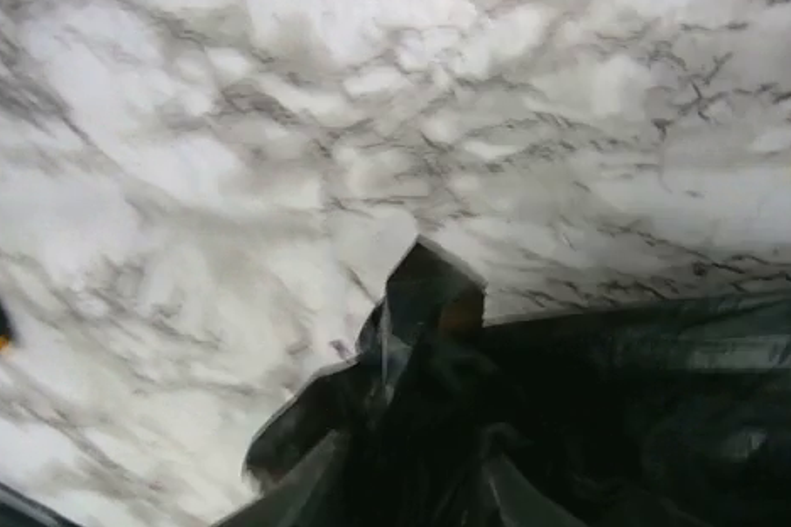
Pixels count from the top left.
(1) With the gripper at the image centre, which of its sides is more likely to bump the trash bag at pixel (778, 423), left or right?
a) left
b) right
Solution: b) right
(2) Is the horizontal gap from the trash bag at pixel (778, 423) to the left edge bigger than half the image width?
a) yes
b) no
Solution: a) yes
